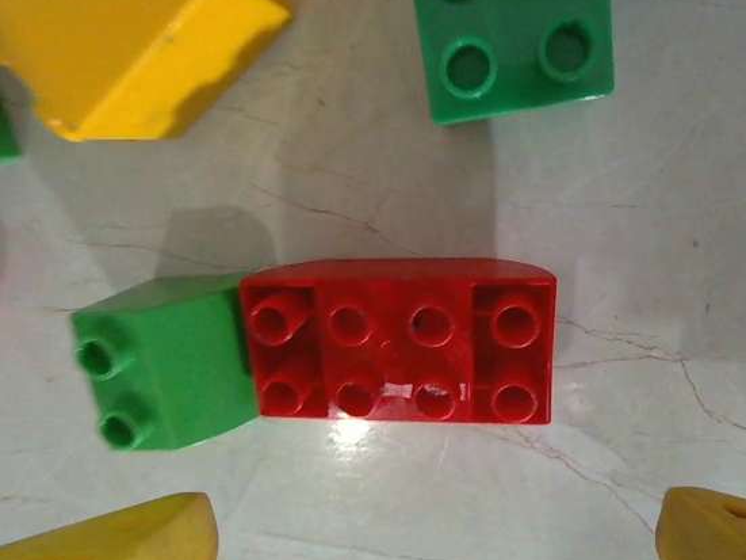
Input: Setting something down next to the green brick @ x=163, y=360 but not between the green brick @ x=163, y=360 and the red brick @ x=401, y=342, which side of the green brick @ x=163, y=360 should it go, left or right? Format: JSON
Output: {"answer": "left"}
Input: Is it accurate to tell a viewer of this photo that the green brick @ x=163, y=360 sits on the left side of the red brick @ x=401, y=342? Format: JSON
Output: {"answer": "yes"}
